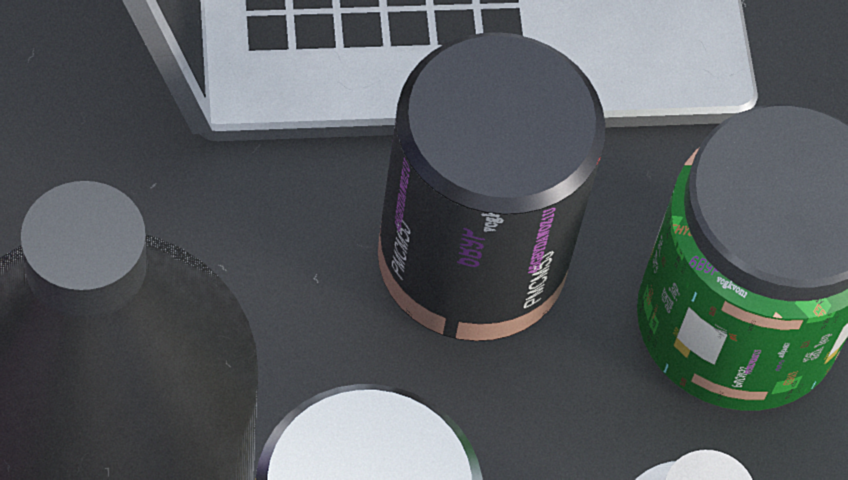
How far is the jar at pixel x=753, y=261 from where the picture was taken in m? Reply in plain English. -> The jar at pixel x=753, y=261 sits 0.840 meters from the camera.
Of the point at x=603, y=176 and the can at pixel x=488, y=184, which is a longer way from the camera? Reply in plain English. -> Out of the point at x=603, y=176 and the can at pixel x=488, y=184, the one further from the camera is the point at x=603, y=176.
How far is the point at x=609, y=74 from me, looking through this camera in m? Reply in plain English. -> In this image, the depth of the point at x=609, y=74 is roughly 0.981 meters.
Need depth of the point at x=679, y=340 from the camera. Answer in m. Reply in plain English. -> The distance between the lens and the point at x=679, y=340 is 0.900 meters.
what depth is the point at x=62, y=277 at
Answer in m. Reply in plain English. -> Along the camera's viewing axis, the point at x=62, y=277 is 0.587 meters out.
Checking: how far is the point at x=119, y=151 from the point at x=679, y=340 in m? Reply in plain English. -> A string stretched from the point at x=119, y=151 to the point at x=679, y=340 would measure 0.234 meters.
